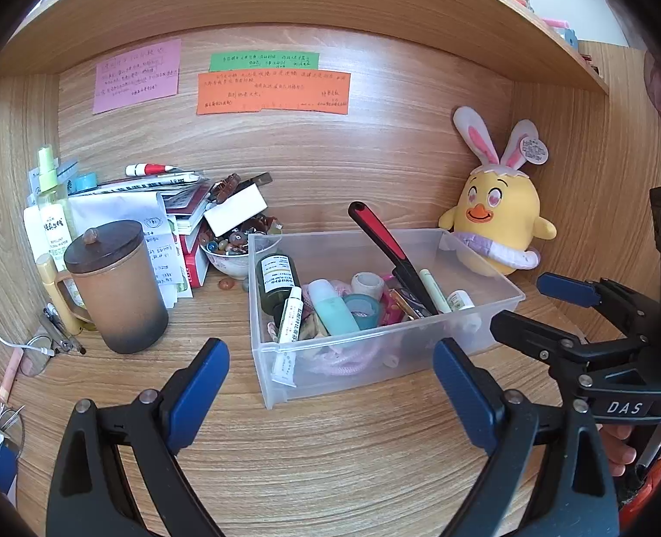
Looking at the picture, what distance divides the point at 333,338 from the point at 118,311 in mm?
193

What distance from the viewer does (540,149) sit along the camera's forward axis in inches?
11.83

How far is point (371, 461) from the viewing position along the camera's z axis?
155mm

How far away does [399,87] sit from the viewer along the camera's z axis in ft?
1.05

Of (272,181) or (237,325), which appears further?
(272,181)

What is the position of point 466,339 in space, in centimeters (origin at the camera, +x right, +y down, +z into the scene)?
(12.8, 6.7, 22.2)

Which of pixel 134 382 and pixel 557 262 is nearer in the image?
pixel 134 382

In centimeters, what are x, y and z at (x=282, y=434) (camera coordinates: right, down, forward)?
(-3.6, 12.6, 17.1)

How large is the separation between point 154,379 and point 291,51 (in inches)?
16.17

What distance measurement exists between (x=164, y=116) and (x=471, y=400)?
0.42 meters

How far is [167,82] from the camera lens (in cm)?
24.1

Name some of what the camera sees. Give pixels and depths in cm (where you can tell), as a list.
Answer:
- wood-grain counter [331, 455]: 15.9 cm
- back wall [375, 160]: 37.6 cm
- shelf [288, 13]

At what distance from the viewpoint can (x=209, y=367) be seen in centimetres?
8.2

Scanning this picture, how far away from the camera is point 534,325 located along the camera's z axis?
0.338 feet

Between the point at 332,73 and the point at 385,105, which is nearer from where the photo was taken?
the point at 332,73

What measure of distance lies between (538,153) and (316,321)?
426 mm

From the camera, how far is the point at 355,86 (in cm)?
30.9

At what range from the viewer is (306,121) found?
1.067ft
